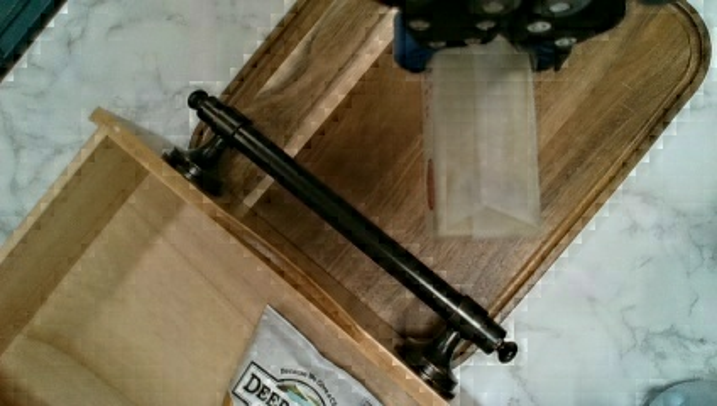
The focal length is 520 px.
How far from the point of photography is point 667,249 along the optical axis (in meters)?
0.440

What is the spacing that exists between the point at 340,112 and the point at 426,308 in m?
0.185

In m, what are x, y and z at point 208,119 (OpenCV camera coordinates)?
(-0.121, -0.060, 0.400)

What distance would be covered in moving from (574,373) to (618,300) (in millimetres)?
71

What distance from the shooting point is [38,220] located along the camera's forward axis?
38.5 cm

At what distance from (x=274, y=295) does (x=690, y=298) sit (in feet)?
1.138

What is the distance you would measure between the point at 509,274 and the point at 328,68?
0.237 m

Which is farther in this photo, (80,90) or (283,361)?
(80,90)

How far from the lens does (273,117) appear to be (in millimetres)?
469

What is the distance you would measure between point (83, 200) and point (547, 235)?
377mm

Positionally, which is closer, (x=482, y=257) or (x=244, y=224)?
(x=244, y=224)

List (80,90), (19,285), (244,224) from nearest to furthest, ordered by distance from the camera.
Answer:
(244,224) < (19,285) < (80,90)

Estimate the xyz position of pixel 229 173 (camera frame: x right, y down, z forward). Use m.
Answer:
(-0.124, -0.022, 0.471)

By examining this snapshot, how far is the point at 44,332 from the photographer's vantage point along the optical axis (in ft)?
1.527

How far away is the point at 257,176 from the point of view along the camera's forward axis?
0.468 m

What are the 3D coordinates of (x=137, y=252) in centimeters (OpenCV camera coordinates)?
(-20.3, 4.9, 46.5)

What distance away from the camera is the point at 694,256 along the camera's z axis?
1.433 feet

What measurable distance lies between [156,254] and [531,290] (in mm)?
329

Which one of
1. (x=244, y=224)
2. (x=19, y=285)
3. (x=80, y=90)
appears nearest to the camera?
(x=244, y=224)

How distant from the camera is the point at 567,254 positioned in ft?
1.469

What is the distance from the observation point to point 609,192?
1.417ft

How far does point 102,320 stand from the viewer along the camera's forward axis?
1.516 ft

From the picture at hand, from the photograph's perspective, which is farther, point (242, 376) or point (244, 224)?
point (242, 376)
